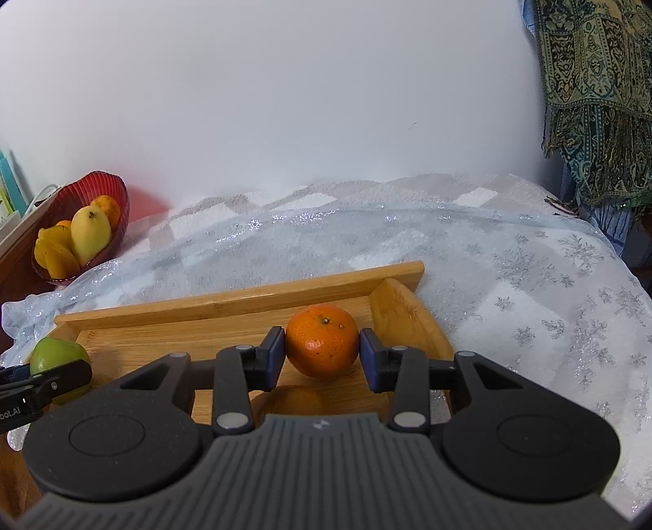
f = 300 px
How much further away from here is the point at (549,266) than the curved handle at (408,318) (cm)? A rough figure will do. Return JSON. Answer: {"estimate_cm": 5}
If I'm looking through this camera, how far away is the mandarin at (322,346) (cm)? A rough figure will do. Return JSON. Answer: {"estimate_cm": 13}
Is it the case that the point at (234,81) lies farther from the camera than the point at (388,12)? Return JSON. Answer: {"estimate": true}
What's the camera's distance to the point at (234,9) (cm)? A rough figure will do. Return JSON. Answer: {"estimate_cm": 32}
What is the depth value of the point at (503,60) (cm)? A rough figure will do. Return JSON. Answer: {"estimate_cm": 34}
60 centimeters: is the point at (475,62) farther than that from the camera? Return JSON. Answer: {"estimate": false}
